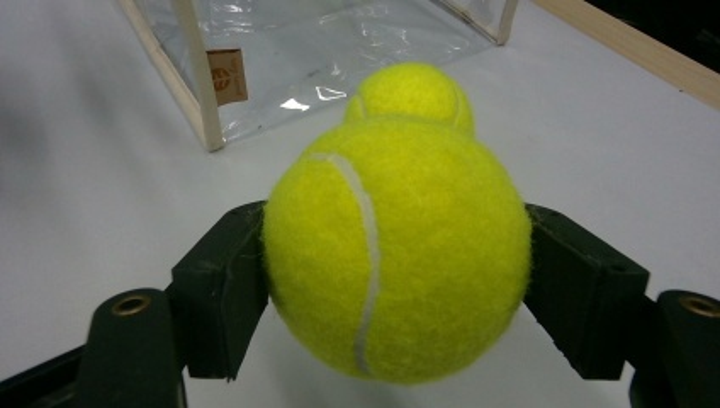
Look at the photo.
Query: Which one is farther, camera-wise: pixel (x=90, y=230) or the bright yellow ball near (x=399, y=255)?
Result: Pixel (x=90, y=230) is the more distant one.
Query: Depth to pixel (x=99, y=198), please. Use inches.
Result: Its depth is about 8 in.
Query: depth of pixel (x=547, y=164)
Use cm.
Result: The depth is 23 cm.
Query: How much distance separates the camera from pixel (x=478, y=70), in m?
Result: Depth: 0.28 m.
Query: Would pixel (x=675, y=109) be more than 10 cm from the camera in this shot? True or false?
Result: true
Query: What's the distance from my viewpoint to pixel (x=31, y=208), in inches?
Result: I'd estimate 8 in.
